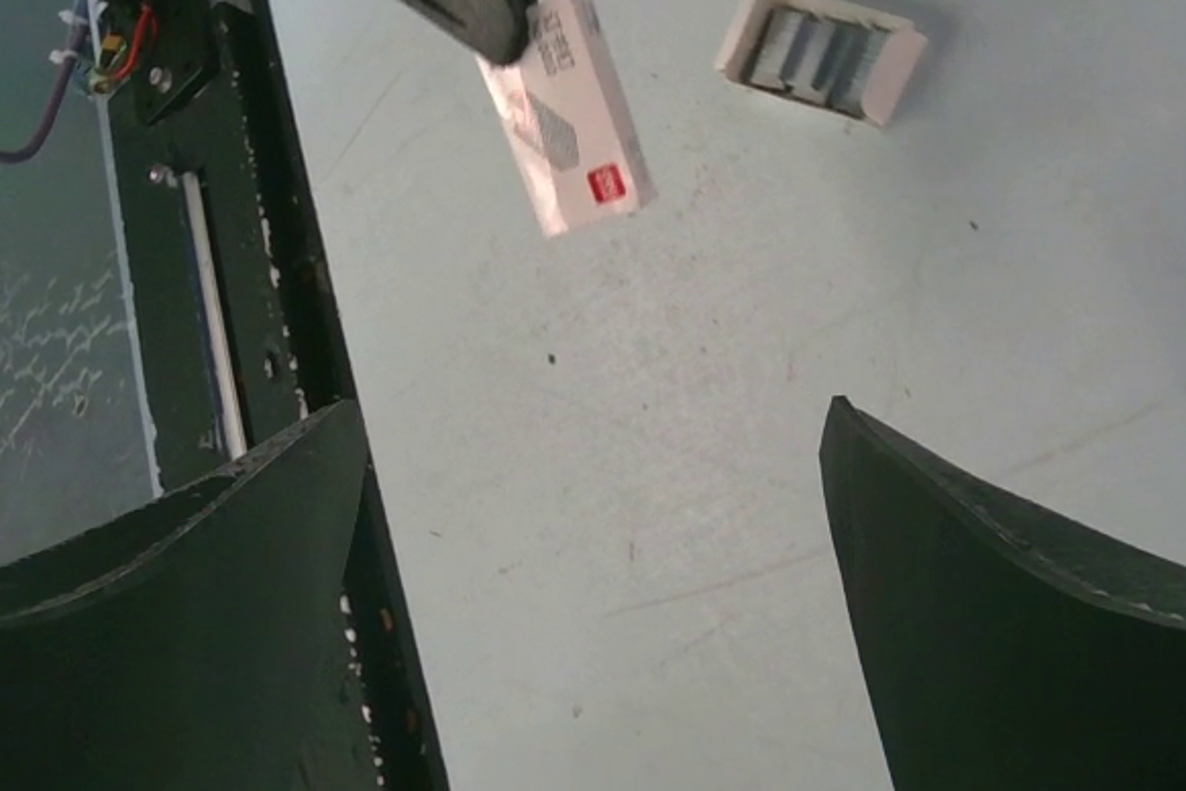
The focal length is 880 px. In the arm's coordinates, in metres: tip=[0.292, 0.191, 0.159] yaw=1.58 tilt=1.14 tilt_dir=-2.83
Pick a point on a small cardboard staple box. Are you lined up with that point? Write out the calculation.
Small cardboard staple box: at (557, 96)
Going straight down, the gripper lands at: (851, 444)
Offset right in the picture ≈ -0.034 m
Offset up in the picture ≈ 0.081 m
Picture right, in the arm's axes = (cos(yaw), sin(yaw)) = (cos(1.58), sin(1.58)) = (-0.009, 1.000)
Picture up, in the arm's axes = (-sin(yaw), cos(yaw)) = (-1.000, -0.009)
Move = offset right × picture right + offset up × picture up = -0.034 × (-0.009, 1.000) + 0.081 × (-1.000, -0.009) = (-0.081, -0.035) m
Goal = tip + move = (0.292, 0.191) + (-0.081, -0.035) = (0.211, 0.156) m
Length of the move = √((-0.081)² + (-0.035)²) = 0.088 m
Lined up (within 0.02 m)? 0.088 ≥ 0.02, so no
